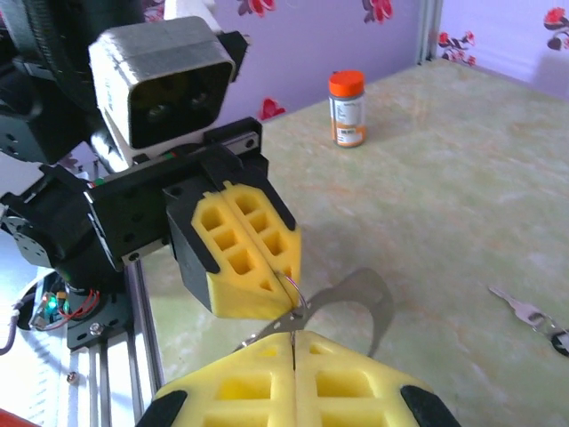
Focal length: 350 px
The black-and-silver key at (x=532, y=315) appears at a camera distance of 320 mm.
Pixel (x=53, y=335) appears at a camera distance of 391 mm.
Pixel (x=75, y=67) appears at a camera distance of 180 mm.
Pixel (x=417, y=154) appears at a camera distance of 525 mm.
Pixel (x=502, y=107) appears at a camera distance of 582 mm.
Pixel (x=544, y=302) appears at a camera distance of 329 mm.
